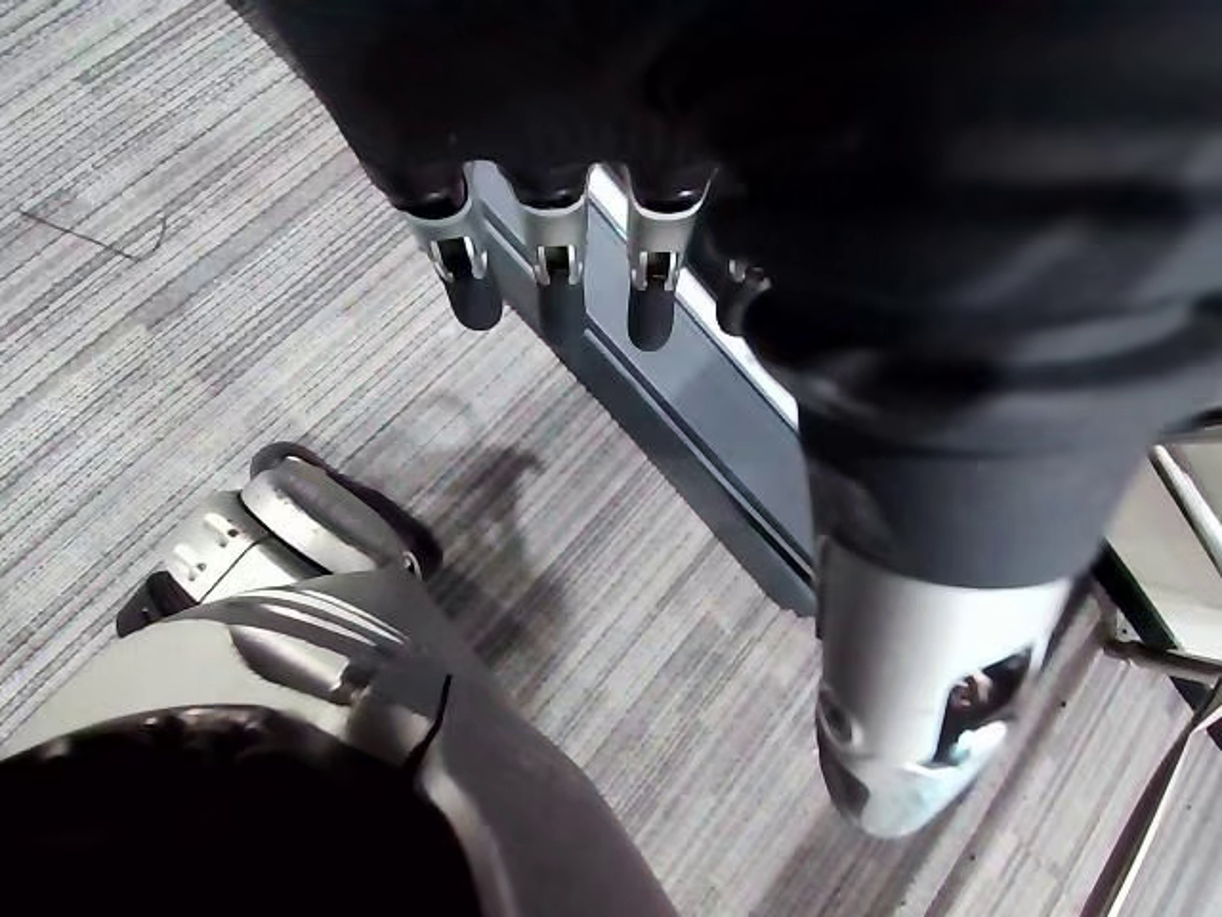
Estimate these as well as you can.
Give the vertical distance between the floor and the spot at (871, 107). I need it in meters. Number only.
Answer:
0.563
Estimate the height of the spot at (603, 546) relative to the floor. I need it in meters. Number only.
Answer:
0.000
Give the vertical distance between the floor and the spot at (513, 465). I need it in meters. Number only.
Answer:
0.000
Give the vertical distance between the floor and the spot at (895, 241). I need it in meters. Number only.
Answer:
0.558
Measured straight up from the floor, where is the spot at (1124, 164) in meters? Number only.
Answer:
0.571
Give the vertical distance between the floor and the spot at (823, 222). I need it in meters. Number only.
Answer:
0.554
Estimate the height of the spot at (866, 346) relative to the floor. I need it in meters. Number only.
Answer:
0.550
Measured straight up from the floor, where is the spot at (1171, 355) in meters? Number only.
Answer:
0.564
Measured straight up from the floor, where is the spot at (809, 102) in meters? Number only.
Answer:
0.559
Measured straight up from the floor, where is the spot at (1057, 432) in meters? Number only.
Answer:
0.557
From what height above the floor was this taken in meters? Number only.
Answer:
0.601
